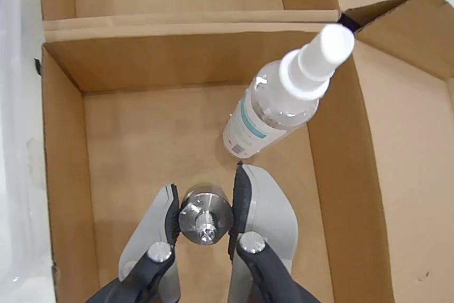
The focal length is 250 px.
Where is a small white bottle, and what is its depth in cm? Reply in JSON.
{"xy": [283, 96], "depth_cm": 12.4}
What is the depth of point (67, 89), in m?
0.188
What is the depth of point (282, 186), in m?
0.238
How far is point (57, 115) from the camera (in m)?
0.164
